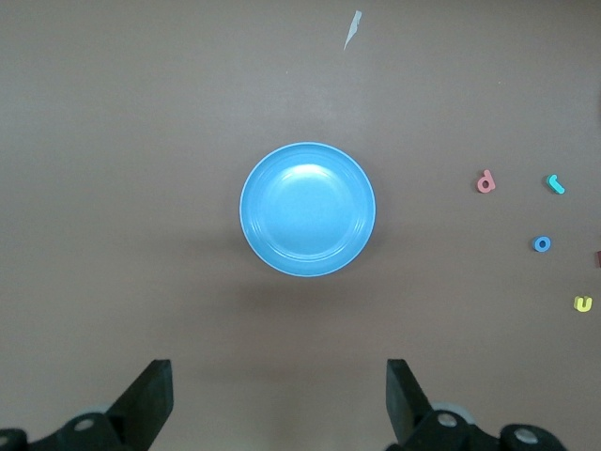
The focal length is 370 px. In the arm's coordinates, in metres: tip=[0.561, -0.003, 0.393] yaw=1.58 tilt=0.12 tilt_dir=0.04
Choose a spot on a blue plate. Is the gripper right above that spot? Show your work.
Blue plate: at (307, 202)
Going straight down, the gripper lands at: (295, 216)
Error right in the image ≈ 0.018 m
Error up in the image ≈ 0.021 m
Image right, in the arm's axes = (cos(yaw), sin(yaw)) = (cos(1.58), sin(1.58)) = (-0.009, 1.000)
Image up, in the arm's axes = (-sin(yaw), cos(yaw)) = (-1.000, -0.009)
Move = error right × image right + error up × image up = 0.018 × (-0.009, 1.000) + 0.021 × (-1.000, -0.009) = (-0.021, 0.018) m
Goal = tip + move = (0.561, -0.003) + (-0.021, 0.018) = (0.540, 0.015) m
Length of the move = √((-0.021)² + 0.018²) = 0.028 m
Lined up (within 0.02 m)? 0.028 ≥ 0.02, so no
